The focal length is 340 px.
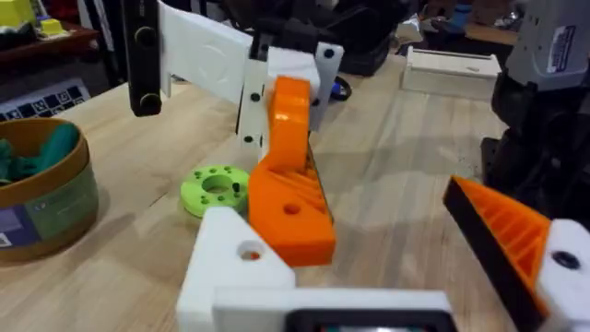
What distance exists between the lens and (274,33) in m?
0.236

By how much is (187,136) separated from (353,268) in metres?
0.349

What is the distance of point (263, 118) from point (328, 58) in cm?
6.5

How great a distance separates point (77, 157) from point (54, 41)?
127.6 centimetres

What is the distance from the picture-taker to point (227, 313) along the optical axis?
4.01 inches

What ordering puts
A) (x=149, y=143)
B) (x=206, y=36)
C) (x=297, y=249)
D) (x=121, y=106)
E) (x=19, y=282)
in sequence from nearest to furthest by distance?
(x=297, y=249)
(x=206, y=36)
(x=19, y=282)
(x=149, y=143)
(x=121, y=106)

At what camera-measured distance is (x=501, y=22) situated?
1636 mm

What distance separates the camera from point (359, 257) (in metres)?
0.359

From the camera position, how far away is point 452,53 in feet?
2.516

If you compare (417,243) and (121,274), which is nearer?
(121,274)

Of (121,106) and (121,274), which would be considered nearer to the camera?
(121,274)

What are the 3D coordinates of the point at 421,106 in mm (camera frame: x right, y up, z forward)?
(256, 124, 664)

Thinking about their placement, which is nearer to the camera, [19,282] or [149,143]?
[19,282]

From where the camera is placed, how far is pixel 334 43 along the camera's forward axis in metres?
0.241

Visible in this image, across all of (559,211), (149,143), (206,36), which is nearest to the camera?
(206,36)

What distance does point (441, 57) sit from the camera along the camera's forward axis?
2.456 feet

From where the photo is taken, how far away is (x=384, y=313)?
0.101m

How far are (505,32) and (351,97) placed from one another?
50.65 inches

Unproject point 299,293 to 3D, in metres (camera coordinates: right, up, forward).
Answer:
(0.002, -0.039, 0.105)

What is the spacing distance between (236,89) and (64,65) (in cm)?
170.5

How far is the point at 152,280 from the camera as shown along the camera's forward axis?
0.330 m

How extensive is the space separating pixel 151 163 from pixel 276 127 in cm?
37.0

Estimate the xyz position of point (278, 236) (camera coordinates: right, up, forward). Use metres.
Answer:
(-0.006, -0.030, 0.149)
